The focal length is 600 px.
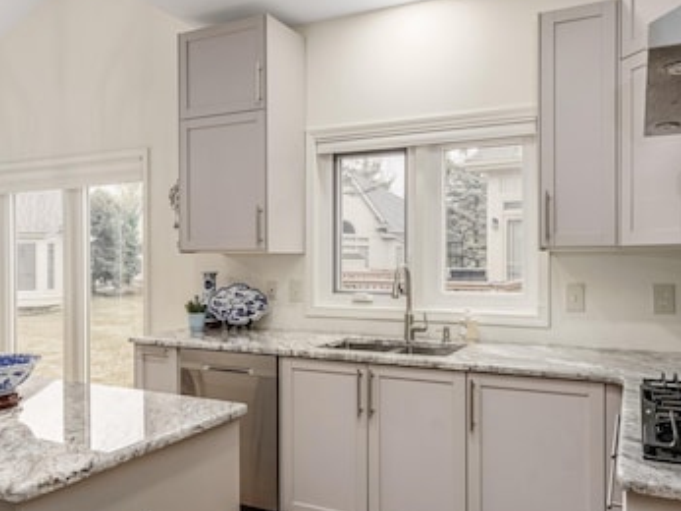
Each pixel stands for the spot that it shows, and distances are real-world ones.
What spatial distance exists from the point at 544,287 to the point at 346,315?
42.5 inches

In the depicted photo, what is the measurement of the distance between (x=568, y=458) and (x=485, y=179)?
1438 millimetres

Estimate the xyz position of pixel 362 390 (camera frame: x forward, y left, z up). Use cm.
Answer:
(262, -10, -59)

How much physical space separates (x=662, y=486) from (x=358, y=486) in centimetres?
175

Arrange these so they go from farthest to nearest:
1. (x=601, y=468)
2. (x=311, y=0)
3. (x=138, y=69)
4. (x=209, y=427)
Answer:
(x=138, y=69), (x=311, y=0), (x=601, y=468), (x=209, y=427)

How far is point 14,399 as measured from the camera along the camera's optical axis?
159cm

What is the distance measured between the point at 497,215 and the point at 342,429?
131 cm

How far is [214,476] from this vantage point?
152cm

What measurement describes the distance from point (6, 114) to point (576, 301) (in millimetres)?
4431

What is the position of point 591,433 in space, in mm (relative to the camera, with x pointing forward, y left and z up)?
(2137, -926, -653)

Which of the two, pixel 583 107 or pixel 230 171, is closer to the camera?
pixel 583 107

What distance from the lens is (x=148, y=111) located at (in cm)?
407

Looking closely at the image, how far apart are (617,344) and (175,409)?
1.99 m

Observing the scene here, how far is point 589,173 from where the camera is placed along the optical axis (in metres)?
2.43

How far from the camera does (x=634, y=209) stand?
7.51 feet

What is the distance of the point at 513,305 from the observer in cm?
294

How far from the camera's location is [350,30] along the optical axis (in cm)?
335

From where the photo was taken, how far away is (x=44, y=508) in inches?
44.0

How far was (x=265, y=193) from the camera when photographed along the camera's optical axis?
319 cm

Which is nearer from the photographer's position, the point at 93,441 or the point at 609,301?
the point at 93,441

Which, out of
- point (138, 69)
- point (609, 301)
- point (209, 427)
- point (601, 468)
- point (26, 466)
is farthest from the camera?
point (138, 69)

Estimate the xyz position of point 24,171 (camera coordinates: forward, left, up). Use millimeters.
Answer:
(4715, 2392, 630)
